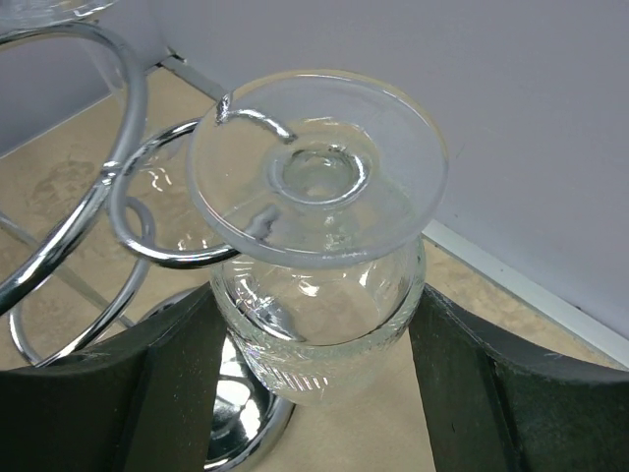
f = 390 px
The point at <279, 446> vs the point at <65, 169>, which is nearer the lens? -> point at <279, 446>
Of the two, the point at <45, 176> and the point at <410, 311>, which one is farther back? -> point at <45, 176>
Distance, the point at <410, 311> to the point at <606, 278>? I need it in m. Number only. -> 0.259
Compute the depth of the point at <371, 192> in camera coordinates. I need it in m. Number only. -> 0.089
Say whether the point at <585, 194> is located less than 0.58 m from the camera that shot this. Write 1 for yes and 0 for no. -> 1
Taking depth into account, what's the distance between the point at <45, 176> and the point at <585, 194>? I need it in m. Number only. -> 0.535
